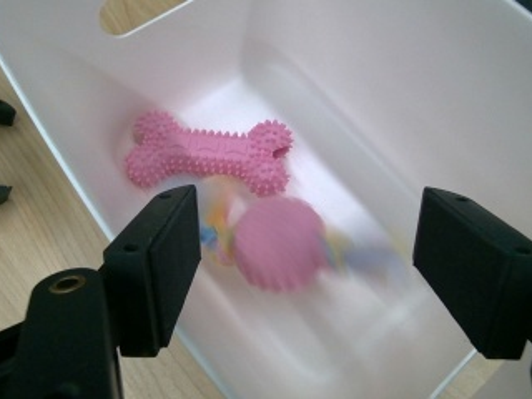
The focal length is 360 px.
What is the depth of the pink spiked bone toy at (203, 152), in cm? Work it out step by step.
True span ≈ 10.8 cm
Edge pixels: (132, 148), (283, 158)
Span in the image = √((283 − 132)² + (158 − 148)²) = 151 px
Distance = focal length × true span ÷ span in the image = 360 × 10.8 ÷ 151 = 25.7 cm
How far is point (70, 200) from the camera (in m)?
0.273
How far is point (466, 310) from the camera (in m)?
0.079
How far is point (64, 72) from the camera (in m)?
0.200
